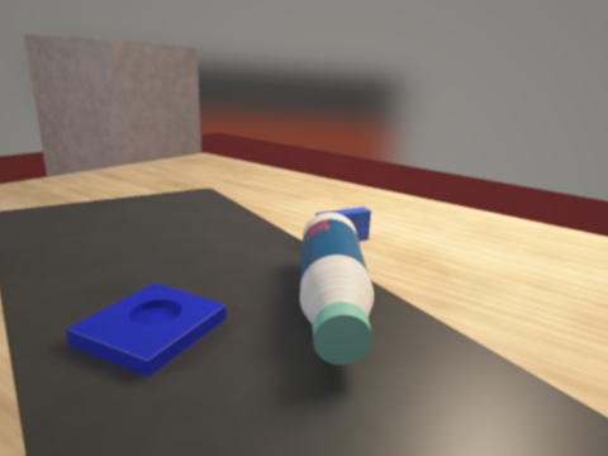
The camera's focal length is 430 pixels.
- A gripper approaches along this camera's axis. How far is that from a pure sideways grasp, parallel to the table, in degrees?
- 20 deg
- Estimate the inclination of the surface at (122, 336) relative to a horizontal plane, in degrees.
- 0 deg
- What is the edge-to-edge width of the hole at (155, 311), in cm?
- 3 centimeters
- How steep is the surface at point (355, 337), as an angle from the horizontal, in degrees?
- 90 deg
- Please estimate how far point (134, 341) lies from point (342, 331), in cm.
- 11 centimeters
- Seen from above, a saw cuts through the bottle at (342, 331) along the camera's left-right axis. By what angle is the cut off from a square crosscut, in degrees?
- 0 deg
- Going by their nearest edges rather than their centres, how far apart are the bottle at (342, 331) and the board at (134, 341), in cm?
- 5 centimeters
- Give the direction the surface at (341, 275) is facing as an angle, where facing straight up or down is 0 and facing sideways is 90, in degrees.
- 18 deg
